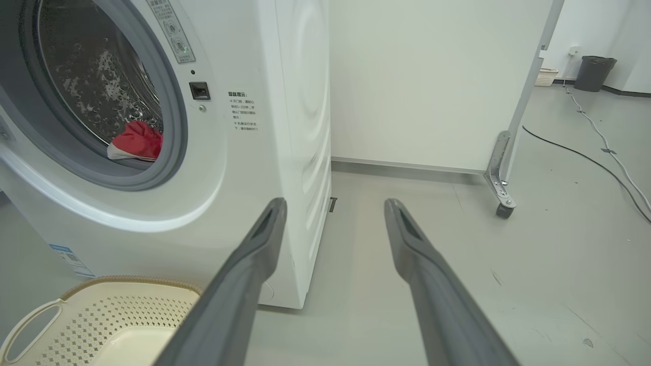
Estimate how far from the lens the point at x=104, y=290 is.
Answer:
0.436 metres
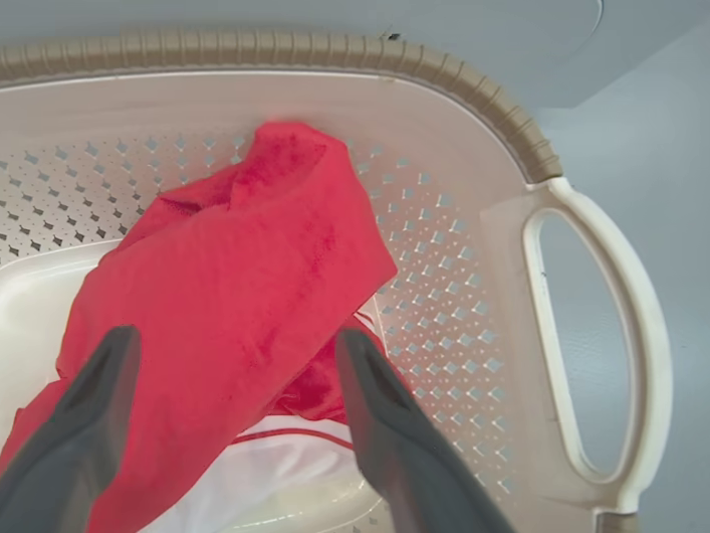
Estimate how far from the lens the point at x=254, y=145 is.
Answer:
0.184 metres
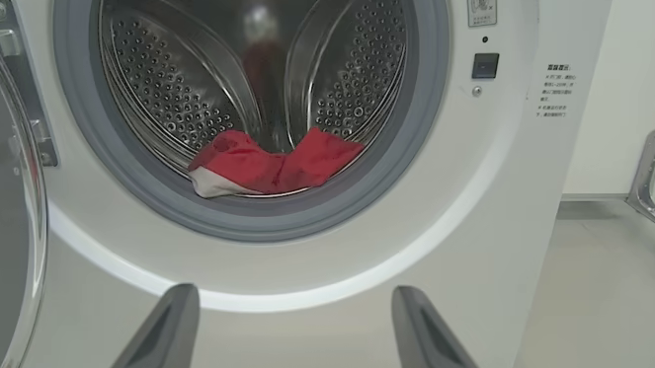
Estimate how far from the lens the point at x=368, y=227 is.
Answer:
0.474 metres
